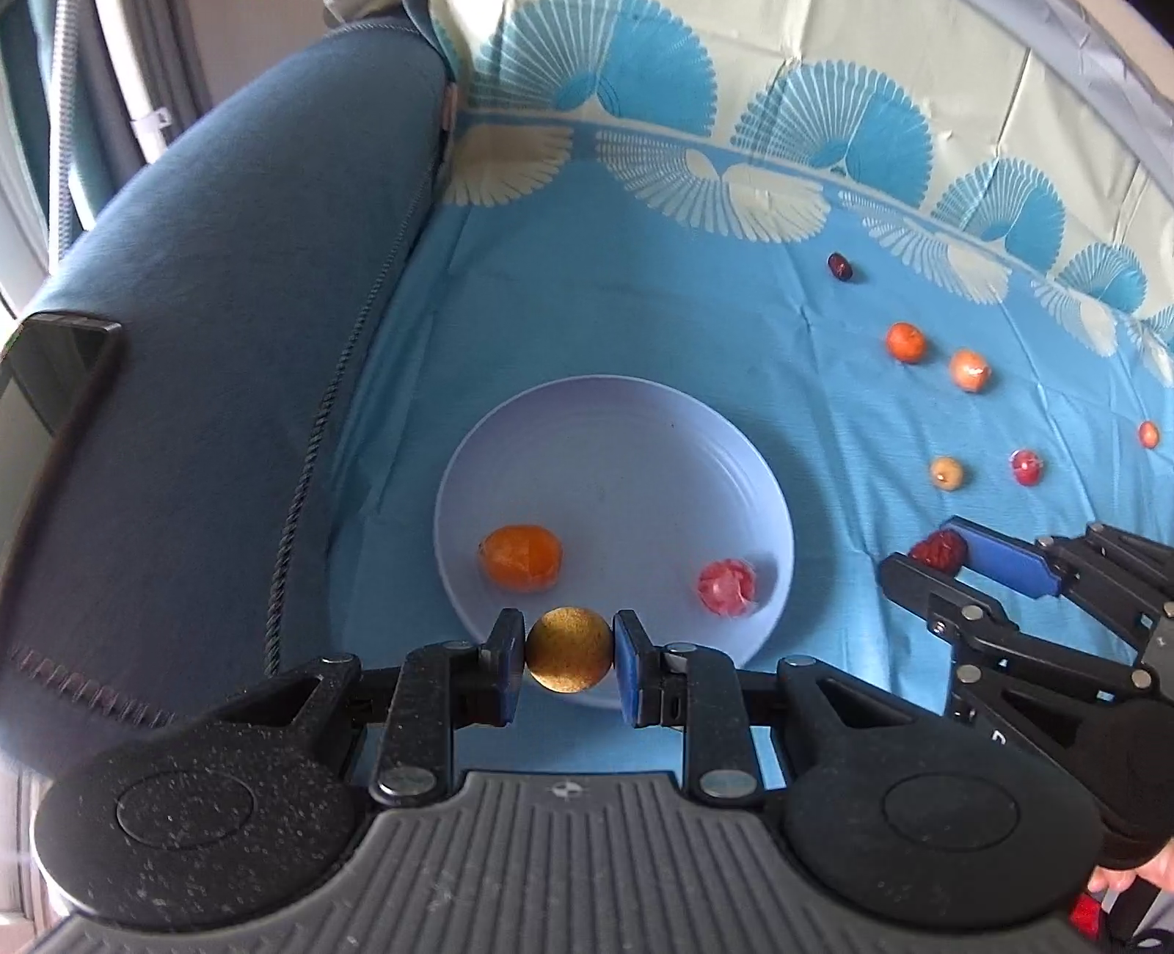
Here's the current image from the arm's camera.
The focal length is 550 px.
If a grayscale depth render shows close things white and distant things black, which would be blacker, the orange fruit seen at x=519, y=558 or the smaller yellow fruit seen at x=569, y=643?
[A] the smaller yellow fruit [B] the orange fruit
B
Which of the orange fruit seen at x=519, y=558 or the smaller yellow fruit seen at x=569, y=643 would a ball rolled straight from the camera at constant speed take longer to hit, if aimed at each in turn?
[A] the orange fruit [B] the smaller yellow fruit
A
